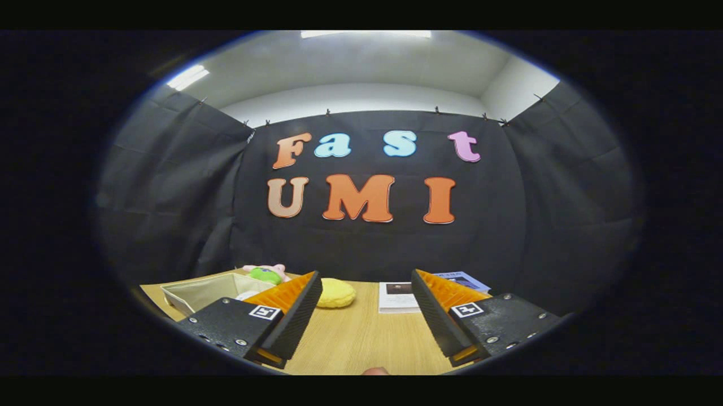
Camera-to-yellow round plush at 336,292 range? Use centimeters. Roughly is fine. Format: JSON
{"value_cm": 43}

ok so the light wooden table at 355,338 and the spot at 428,185, which one is further away from the camera in this shot
Format: JSON
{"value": "spot at 428,185"}

What depth does the camera see the spot at 223,308 at? Use centimeters. Roughly is fine. Format: JSON
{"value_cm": 7}

Kindly provide the distance between the light wooden table at 355,338 and the yellow round plush at 336,292. Use centimeters. Roughly is fine. Format: JSON
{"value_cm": 16}

Of the two, the spot at 218,137 and the spot at 356,357, which one is farther back? Format: JSON
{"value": "spot at 218,137"}

What distance is the spot at 346,158 from the camera at? Use centimeters. Roughly is fine. Format: JSON
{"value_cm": 78}

